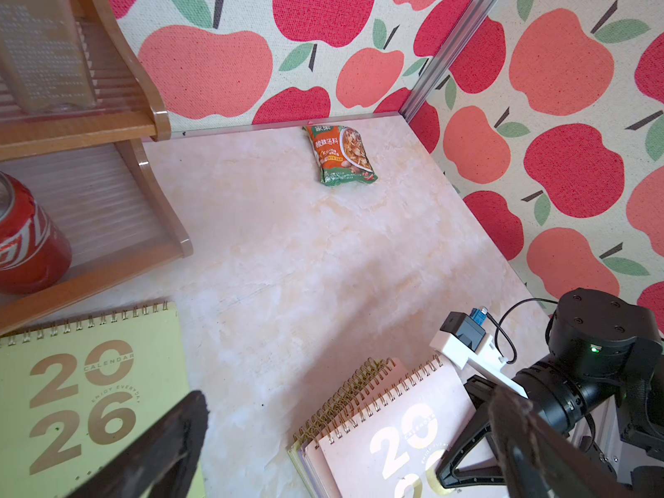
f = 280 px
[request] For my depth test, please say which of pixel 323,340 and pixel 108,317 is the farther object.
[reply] pixel 323,340
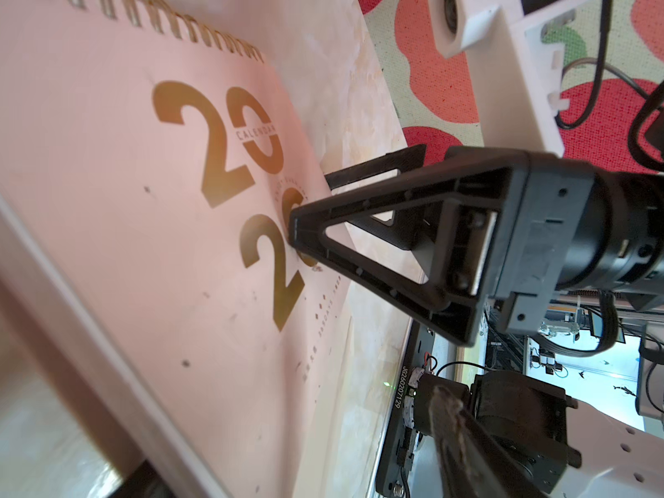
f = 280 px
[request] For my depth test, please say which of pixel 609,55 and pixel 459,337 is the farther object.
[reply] pixel 609,55
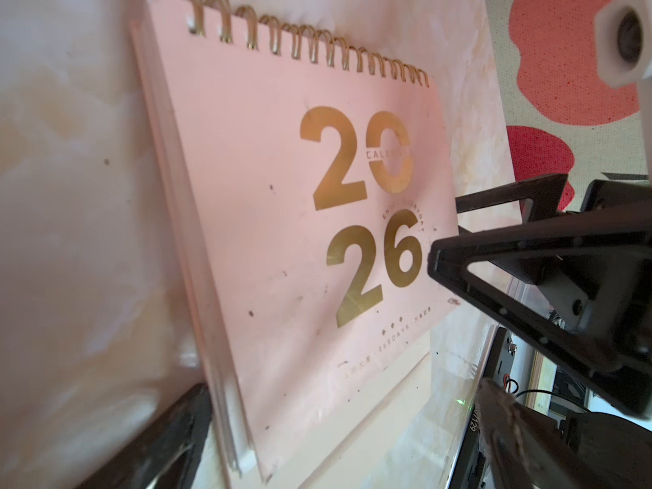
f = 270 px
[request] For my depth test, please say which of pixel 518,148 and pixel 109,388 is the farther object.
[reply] pixel 518,148
